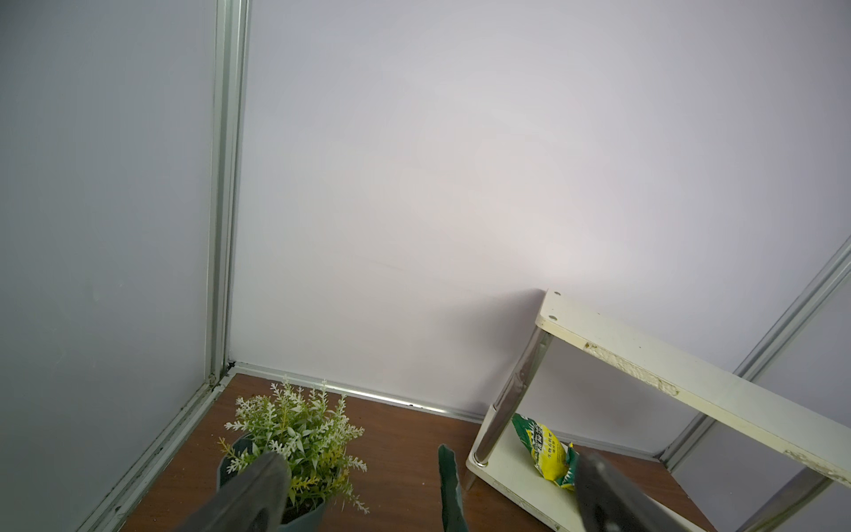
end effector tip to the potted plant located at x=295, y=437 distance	11.3 in
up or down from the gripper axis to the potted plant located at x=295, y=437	down
